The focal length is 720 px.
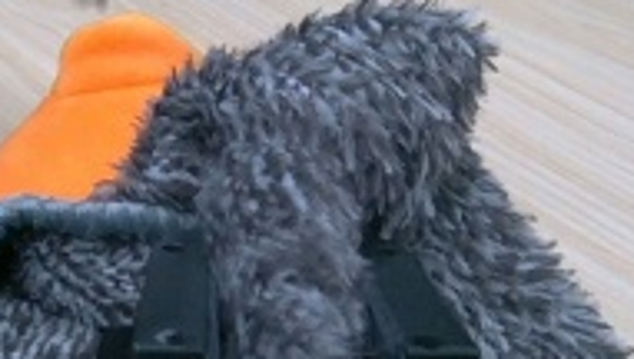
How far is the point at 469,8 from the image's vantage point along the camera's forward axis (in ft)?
1.284

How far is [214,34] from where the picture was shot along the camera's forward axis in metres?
0.359

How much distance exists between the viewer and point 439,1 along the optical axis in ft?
1.290

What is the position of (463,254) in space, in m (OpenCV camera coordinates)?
(0.020, 0.010, 0.104)

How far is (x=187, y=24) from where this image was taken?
1.199 feet

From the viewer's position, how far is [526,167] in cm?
29.2

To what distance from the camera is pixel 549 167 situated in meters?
0.293

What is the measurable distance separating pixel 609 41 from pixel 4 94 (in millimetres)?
282

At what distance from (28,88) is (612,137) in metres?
0.247

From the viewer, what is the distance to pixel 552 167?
0.960 ft

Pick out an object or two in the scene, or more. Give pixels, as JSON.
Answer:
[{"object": "grey fuzzy cloth", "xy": [330, 171]}]

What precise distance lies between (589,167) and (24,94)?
0.235m

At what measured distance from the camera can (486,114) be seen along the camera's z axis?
0.318 metres

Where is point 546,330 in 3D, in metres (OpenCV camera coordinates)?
(0.031, 0.021, 0.103)
